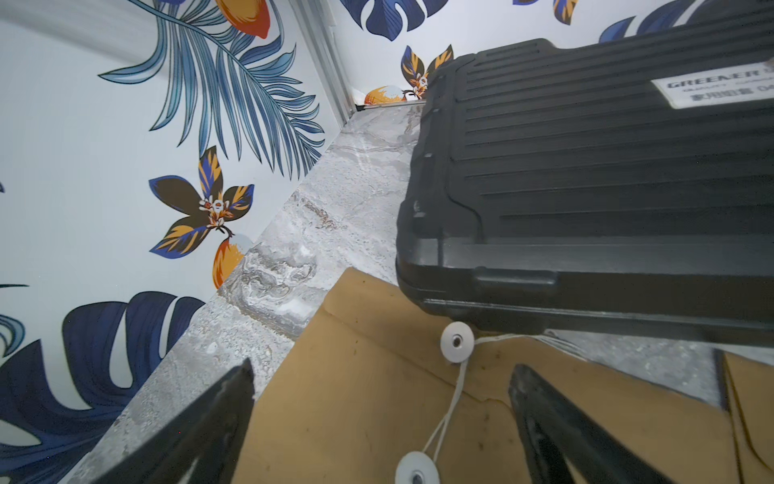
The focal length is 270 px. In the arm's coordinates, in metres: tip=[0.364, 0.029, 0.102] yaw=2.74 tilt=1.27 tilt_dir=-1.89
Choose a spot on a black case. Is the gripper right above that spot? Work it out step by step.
Black case: at (587, 209)
Where the gripper would land: (420, 437)
Error right in the image ≈ 0.104 m
Error up in the image ≈ 0.071 m
Image right, in the arm's axes = (cos(yaw), sin(yaw)) = (cos(2.74), sin(2.74)) = (-0.920, 0.391)
Image up, in the arm's axes = (-sin(yaw), cos(yaw)) = (-0.391, -0.920)
Move = error right × image right + error up × image up = 0.104 × (-0.920, 0.391) + 0.071 × (-0.391, -0.920) = (-0.123, -0.025) m
New position = tip + move = (0.364, 0.029) + (-0.123, -0.025) = (0.241, 0.004) m
Distance to move = √((-0.123)² + (-0.025)²) = 0.126 m
Lined up (within 0.02 m)? 0.126 ≥ 0.02, so no
